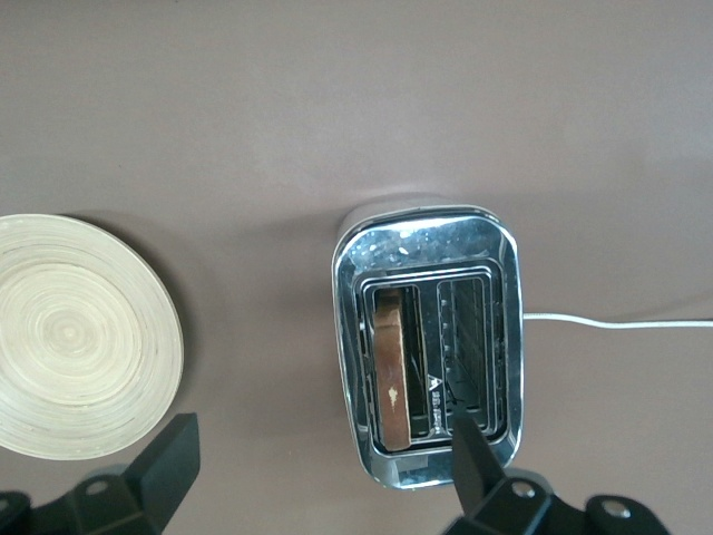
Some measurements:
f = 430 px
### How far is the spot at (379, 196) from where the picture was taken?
512 mm

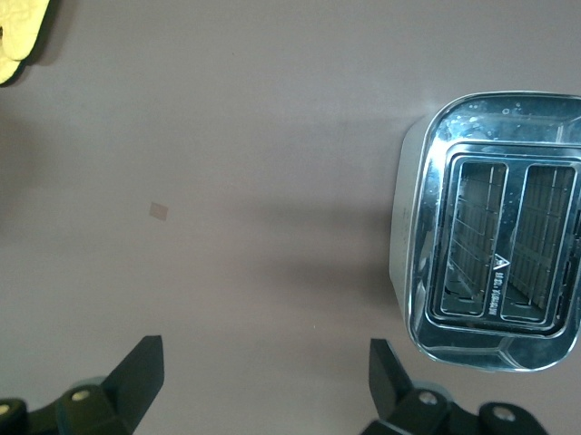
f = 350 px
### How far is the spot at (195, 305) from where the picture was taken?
567 mm

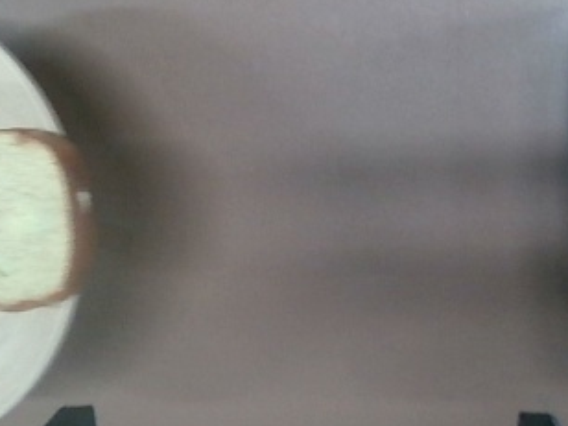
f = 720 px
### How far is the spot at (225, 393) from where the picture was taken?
593 mm

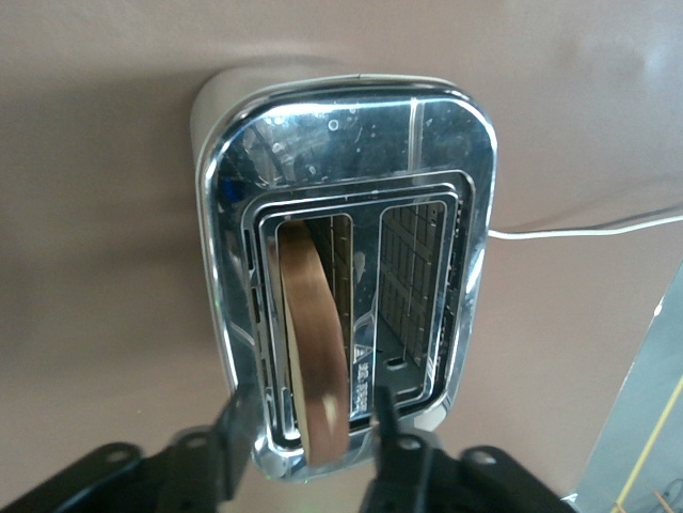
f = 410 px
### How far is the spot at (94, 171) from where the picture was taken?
314 mm

